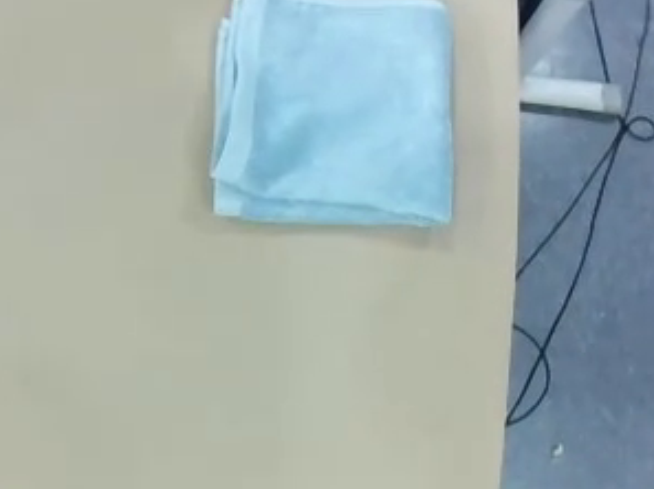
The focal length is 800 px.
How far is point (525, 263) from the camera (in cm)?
146.5
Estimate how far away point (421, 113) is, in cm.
55.9
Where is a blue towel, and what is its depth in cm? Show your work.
Position in the image: (333, 133)
Edges: (217, 99), (450, 109)
Size in pixels = sqrt((450 - 217)^2 + (109 - 99)^2) = 233 px
Actual size ≈ 17.3 cm
Depth = focal length * actual size / size in pixels = 800 * 17.3 / 233 = 59.4 cm
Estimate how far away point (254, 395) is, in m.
0.577
